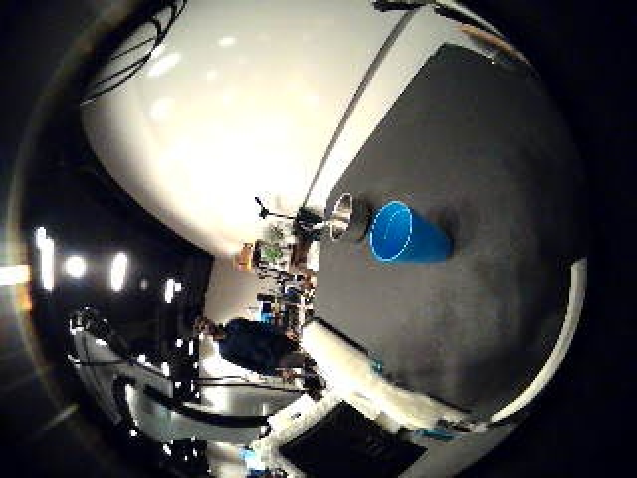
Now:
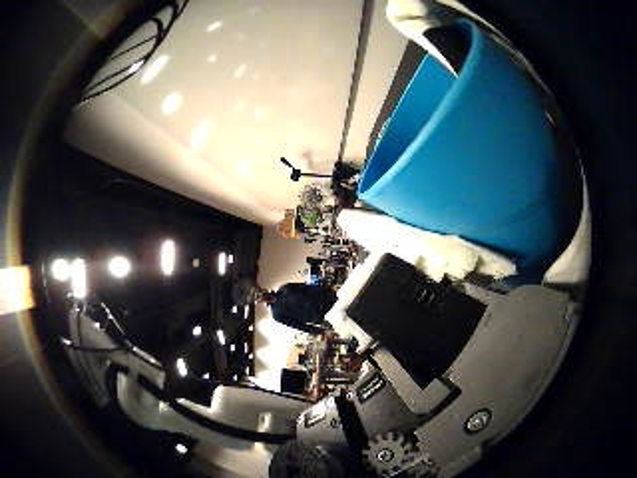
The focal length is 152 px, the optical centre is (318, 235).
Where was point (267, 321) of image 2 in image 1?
[213, 359]
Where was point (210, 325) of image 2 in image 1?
[154, 356]
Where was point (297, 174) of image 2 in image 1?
[265, 213]
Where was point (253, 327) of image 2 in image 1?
[198, 364]
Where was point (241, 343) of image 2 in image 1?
[187, 380]
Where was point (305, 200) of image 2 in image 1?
[267, 236]
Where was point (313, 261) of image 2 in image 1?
[264, 297]
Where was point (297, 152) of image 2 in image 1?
[267, 192]
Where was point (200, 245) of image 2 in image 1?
[150, 264]
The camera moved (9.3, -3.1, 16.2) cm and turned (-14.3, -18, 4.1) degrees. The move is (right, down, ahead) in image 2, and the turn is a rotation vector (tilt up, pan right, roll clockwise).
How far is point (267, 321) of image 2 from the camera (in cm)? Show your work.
Same point in image 1: (213, 359)
Lens distortion: too large to triangulate
Depth by eye: about 592.4 cm
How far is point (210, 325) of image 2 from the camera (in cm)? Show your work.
Same point in image 1: (154, 356)
Lens distortion: too large to triangulate
Depth by eye: about 343.5 cm
